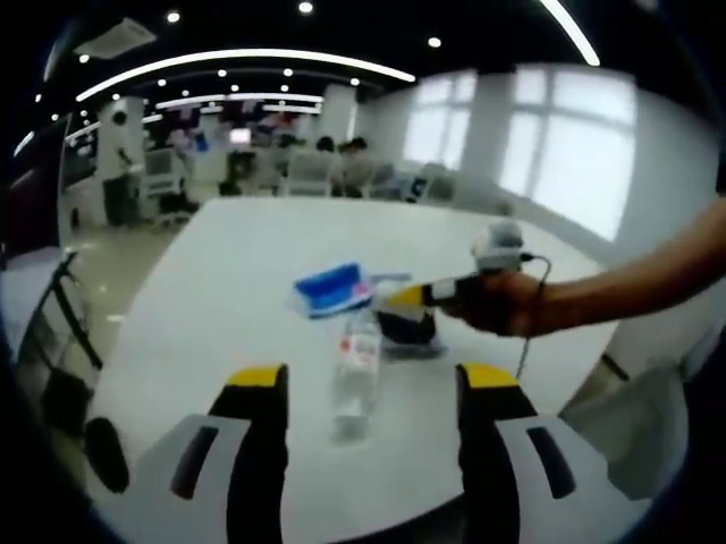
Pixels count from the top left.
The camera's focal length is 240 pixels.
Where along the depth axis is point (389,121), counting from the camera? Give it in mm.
4736 millimetres

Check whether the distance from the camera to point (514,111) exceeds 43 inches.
yes

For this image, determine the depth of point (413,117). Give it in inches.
157.5 inches

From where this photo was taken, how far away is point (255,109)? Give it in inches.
92.7 inches

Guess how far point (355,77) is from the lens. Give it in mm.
4174 millimetres

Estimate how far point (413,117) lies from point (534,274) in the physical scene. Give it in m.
4.396 metres

